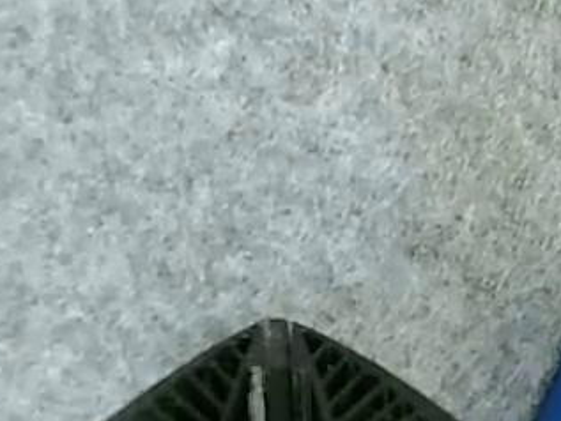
Find the depth of point x=448, y=27. Answer in a sentence.
From the lens, point x=448, y=27 is about 5.3 in away.
How far from the camera would you say point x=307, y=168 is? Answer in a sentence.
The estimated depth of point x=307, y=168 from the camera is 5.0 in.
Which one is deeper in the image, point x=126, y=413 or point x=206, y=253? Answer in a sentence.
Of the two, point x=206, y=253 and point x=126, y=413, the farther is point x=206, y=253.
Distance of point x=184, y=312 from the lens? Answer in a sentence.
The range from the camera to point x=184, y=312 is 4.8 in.
What is the distance between the camera and point x=402, y=345? Answer in a sentence.
In this image, the depth of point x=402, y=345 is roughly 5.2 in.
